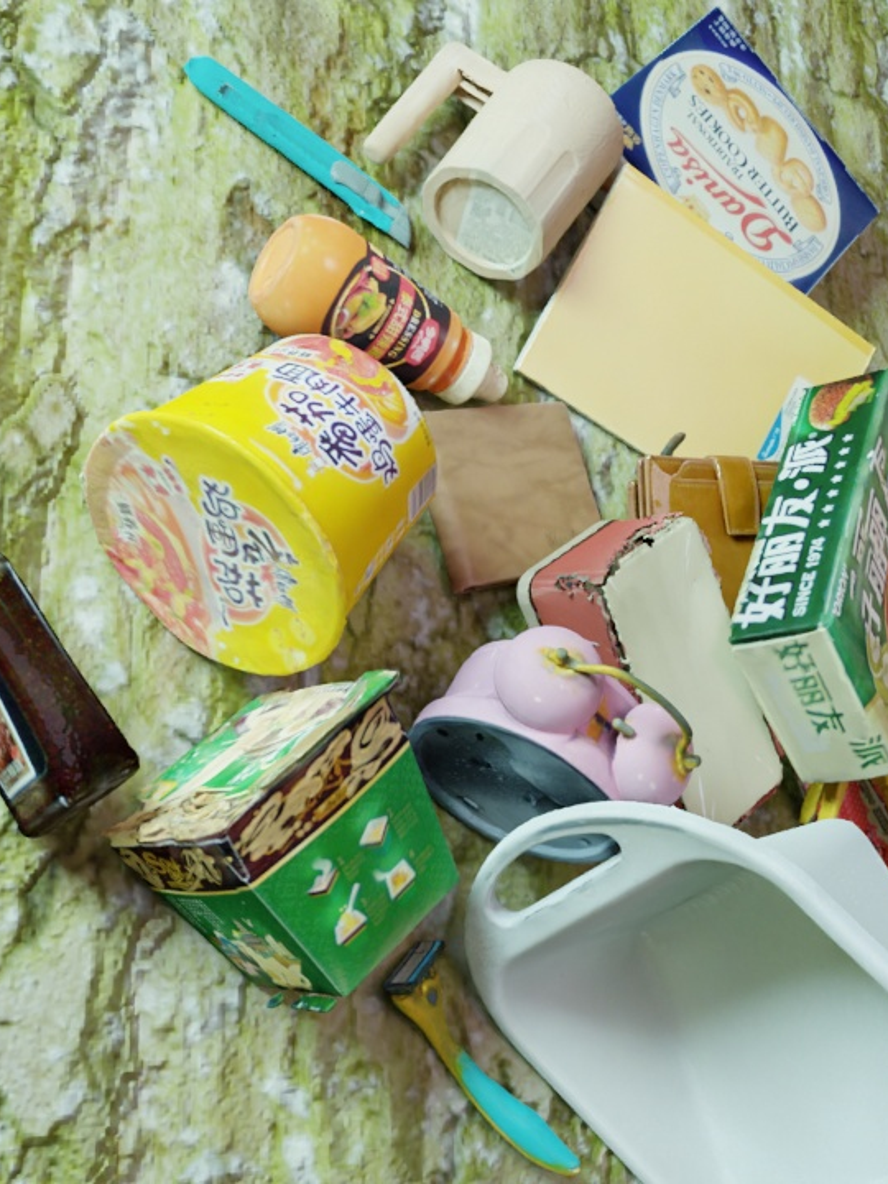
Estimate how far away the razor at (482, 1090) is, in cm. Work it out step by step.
Edges: (417, 943), (564, 1175)
Real size across the line of sight ≈ 13.2 cm
Apparent size = √((564 − 417)² + (1175 − 943)²) = 275 px
Focal length ≈ 1510 px
Distance = focal length × real size / apparent size = 1510 × 13.2 / 275 = 72.5 cm
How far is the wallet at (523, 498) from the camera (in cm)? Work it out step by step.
Edges: (511, 404), (511, 584)
Real size across the line of sight ≈ 10.0 cm
Apparent size = 584 − 404 = 180 px
Distance = focal length × real size / apparent size = 1510 × 10.0 / 180 = 83.9 cm
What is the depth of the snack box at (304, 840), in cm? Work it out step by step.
Edges: (397, 673), (167, 903)
Real size across the line of sight ≈ 14.4 cm
Apparent size = √((397 − 167)² + (903 − 673)²) = 325 px
Distance = focal length × real size / apparent size = 1510 × 14.4 / 325 = 66.9 cm
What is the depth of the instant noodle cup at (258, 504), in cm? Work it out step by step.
Edges: (118, 574), (427, 425)
Real size across the line of sight ≈ 15.9 cm
Apparent size = √((427 − 118)² + (574 − 425)²) = 343 px
Distance = focal length × real size / apparent size = 1510 × 15.9 / 343 = 70.0 cm
